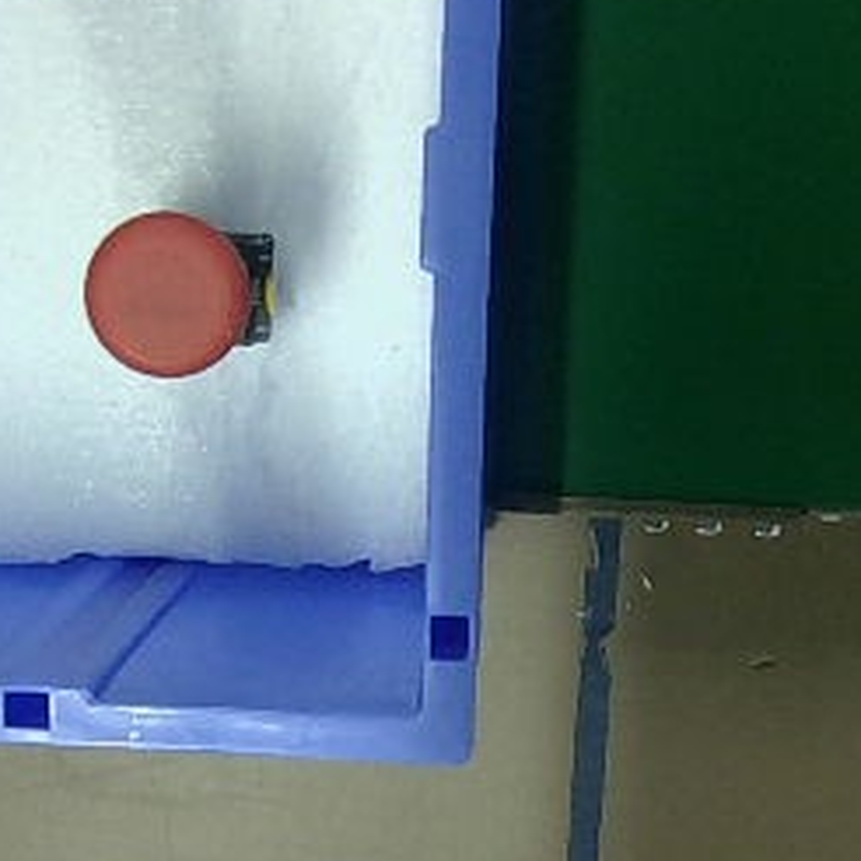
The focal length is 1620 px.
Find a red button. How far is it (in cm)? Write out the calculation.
Position in the image: (169, 281)
Edge pixels: (109, 237), (225, 353)
Size in pixels = √((225 − 109)² + (353 − 237)²) = 164 px
True size ≈ 3.8 cm
Depth = focal length × true size ÷ size in pixels = 1620 × 3.8 ÷ 164 = 37.5 cm
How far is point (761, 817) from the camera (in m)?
0.506
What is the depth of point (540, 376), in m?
0.407
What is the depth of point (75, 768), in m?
0.520
